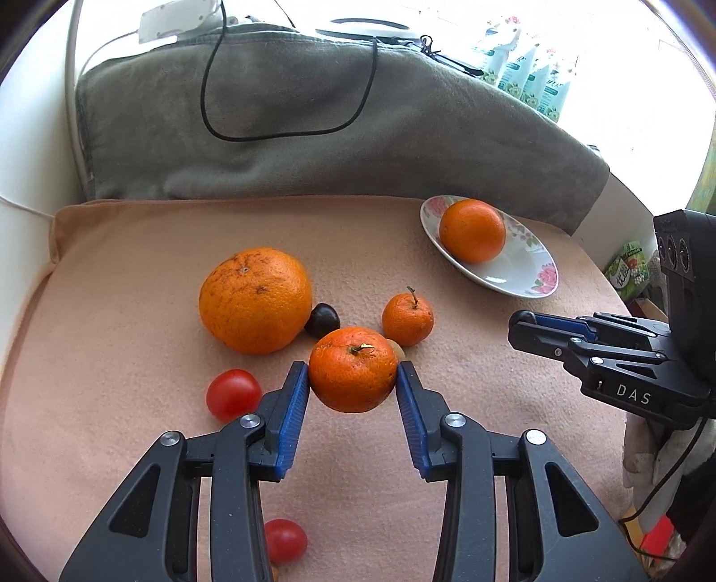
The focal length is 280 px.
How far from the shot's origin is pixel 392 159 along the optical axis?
26.4 centimetres

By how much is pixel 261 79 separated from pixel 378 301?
0.746 ft

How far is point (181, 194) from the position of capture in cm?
24.9

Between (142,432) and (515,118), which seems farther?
(515,118)

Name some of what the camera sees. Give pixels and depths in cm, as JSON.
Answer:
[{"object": "peach cloth", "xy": [134, 313], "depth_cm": 16.5}, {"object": "grey blanket", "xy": [313, 165], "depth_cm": 25.2}, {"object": "plate", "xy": [523, 273], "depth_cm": 27.3}, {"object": "small tangerine", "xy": [407, 319], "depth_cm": 18.0}]

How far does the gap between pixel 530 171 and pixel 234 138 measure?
389mm

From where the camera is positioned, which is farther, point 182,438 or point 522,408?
point 522,408

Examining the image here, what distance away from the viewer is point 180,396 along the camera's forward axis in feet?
0.450

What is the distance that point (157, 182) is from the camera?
23.9 cm

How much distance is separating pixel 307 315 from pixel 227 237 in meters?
0.135

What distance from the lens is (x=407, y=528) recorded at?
10.8 cm

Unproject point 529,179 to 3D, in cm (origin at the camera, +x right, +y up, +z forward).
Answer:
(26.4, 17.7, 32.3)

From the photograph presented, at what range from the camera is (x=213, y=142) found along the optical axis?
0.720ft

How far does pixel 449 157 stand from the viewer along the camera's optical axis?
0.911 ft

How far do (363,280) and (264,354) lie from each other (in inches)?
4.11

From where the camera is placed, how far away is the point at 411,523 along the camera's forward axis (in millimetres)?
110

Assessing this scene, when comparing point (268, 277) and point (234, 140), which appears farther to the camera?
point (234, 140)

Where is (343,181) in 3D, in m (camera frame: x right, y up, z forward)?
(-0.010, 0.124, 0.277)
